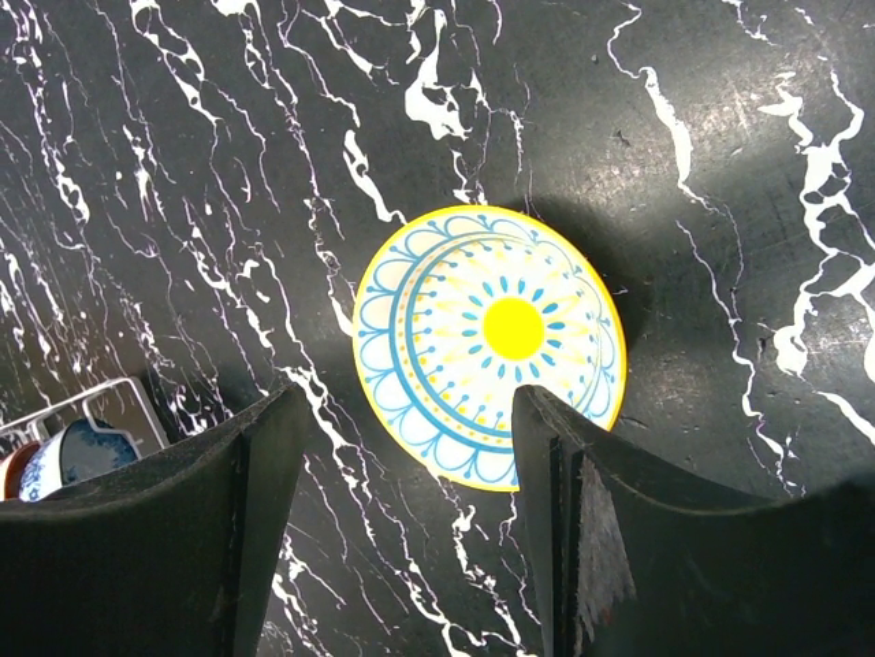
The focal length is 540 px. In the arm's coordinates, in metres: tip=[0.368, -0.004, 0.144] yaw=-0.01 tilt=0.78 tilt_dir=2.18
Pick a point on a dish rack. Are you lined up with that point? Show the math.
Dish rack: at (119, 403)
Where the gripper would land if it went straight down: (542, 311)
Offset right in the image ≈ -0.366 m
Offset up in the image ≈ -0.123 m
Image right, in the arm's axes = (cos(yaw), sin(yaw)) = (cos(-0.01), sin(-0.01)) = (1.000, -0.010)
Image up, in the arm's axes = (-sin(yaw), cos(yaw)) = (0.010, 1.000)
Move = offset right × image right + offset up × image up = -0.366 × (1.000, -0.010) + (-0.123) × (0.010, 1.000) = (-0.367, -0.119) m
Target = tip + move = (0.368, -0.004) + (-0.367, -0.119) = (0.001, -0.123) m
Length of the move = √((-0.367)² + (-0.119)²) = 0.386 m
Lined up (within 0.02 m)? 0.386 ≥ 0.02, so no
